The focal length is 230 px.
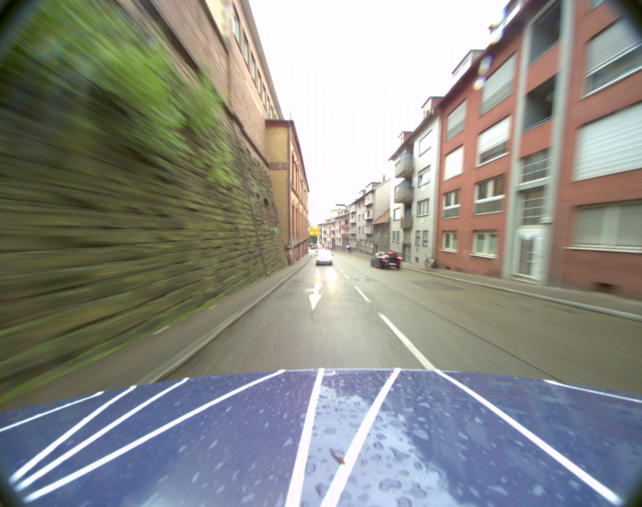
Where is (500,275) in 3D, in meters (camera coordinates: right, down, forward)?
(8.87, 0.99, 11.21)

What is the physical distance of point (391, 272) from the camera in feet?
53.4

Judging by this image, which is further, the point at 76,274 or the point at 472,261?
the point at 472,261

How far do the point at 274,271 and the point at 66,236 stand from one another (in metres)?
11.6

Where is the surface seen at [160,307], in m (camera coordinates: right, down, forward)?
(-3.22, 1.02, 4.49)

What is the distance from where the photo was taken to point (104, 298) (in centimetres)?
340

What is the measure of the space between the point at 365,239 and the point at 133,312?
4548 centimetres

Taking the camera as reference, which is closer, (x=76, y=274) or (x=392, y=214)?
(x=76, y=274)

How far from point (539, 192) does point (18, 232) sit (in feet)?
49.0

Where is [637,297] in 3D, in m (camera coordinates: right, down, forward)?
(8.85, 1.16, 6.33)

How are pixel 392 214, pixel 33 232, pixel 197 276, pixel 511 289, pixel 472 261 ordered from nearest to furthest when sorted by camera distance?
1. pixel 33 232
2. pixel 197 276
3. pixel 511 289
4. pixel 472 261
5. pixel 392 214

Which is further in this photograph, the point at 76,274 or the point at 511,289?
the point at 511,289

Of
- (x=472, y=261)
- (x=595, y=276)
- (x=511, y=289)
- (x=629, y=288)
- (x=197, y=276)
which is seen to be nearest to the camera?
(x=197, y=276)

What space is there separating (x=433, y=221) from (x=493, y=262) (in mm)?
7245

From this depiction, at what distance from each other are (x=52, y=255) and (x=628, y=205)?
12975mm

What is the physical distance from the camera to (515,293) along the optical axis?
8.29 meters

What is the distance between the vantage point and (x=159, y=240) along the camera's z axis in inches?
187

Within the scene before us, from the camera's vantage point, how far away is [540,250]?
9359 mm

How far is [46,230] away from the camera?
2856mm

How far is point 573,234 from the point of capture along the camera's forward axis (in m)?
8.03

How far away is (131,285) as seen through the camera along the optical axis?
12.8 feet

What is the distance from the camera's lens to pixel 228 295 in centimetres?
748

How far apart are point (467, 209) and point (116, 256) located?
16.1m
